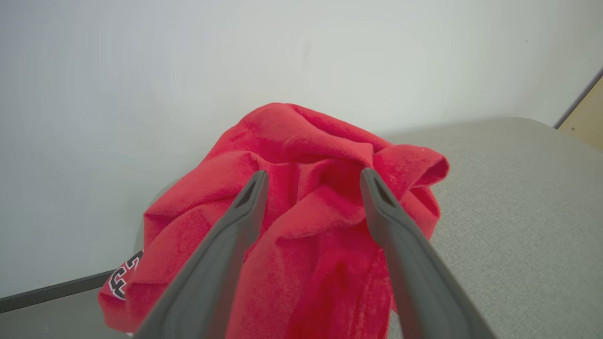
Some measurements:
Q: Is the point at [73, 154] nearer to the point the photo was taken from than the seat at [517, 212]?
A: no
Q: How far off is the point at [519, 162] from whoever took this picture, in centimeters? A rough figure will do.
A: 37 centimeters
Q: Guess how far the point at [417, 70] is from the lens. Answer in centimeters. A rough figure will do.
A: 43 centimeters
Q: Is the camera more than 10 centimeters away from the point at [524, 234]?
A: yes
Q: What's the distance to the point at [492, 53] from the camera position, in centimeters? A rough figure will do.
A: 46 centimeters
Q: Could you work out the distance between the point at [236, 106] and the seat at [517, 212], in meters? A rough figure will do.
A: 0.40 meters
